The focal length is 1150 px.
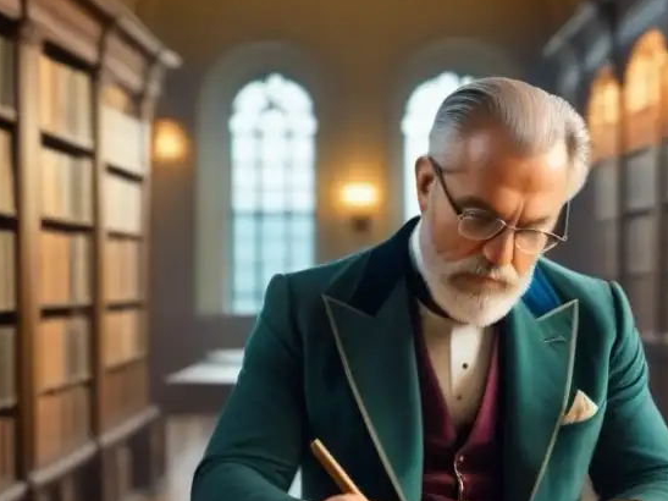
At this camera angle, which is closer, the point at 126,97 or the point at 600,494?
the point at 600,494

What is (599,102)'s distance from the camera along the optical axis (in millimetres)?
8591

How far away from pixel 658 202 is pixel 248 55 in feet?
13.6

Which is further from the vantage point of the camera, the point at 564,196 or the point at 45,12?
the point at 45,12

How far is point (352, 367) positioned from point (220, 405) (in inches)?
184

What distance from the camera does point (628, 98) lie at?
790 centimetres

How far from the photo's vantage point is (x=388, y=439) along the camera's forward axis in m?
1.79

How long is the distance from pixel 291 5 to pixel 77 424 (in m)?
4.81

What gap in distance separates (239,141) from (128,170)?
2935 mm

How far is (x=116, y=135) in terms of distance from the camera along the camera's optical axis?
7.00 metres

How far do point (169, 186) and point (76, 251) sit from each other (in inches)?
142

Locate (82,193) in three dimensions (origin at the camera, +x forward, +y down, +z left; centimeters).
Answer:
(635, -31, 137)

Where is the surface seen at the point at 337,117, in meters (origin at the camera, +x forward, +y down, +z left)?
(9.80, -1.11, -0.03)

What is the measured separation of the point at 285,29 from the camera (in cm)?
981

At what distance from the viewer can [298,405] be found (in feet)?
6.22

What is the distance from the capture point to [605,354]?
1901mm

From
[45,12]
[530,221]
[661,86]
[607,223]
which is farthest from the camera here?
[607,223]

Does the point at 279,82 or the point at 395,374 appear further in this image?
the point at 279,82

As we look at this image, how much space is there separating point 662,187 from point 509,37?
9.98ft

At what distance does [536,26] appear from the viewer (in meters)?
9.78

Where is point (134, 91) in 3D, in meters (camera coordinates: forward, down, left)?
(7.57, -1.03, 1.29)

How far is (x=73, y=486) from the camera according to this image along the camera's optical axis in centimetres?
618

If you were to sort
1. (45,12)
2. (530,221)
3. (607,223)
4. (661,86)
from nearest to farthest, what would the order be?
(530,221) → (45,12) → (661,86) → (607,223)
